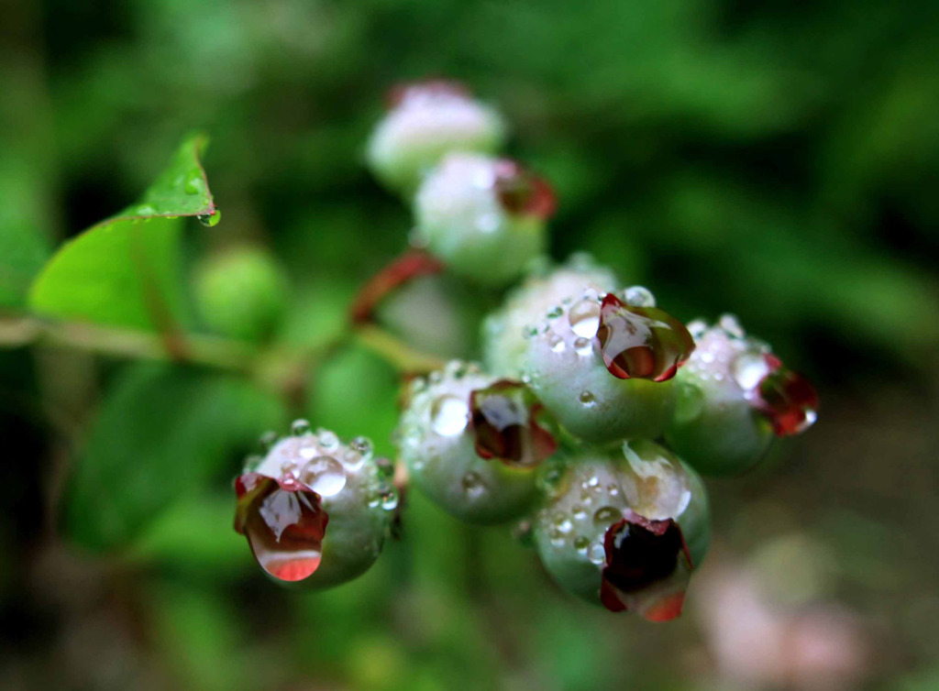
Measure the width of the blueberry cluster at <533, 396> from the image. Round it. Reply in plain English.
In reality, the blueberry cluster at <533, 396> is 2 centimeters wide.

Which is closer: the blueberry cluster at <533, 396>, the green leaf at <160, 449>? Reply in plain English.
Comparing the blueberry cluster at <533, 396> with the green leaf at <160, 449>, the nearer to the camera is the blueberry cluster.

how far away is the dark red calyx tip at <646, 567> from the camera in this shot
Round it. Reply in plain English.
Relative to the camera, the dark red calyx tip at <646, 567> sits at a depth of 7 centimeters.

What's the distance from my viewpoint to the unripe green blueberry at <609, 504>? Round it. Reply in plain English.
In this image, the depth of the unripe green blueberry at <609, 504> is roughly 7 centimeters.

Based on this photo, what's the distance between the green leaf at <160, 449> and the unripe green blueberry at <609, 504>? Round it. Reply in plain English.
The unripe green blueberry at <609, 504> lies at a distance from the green leaf at <160, 449> of about 5 centimeters.

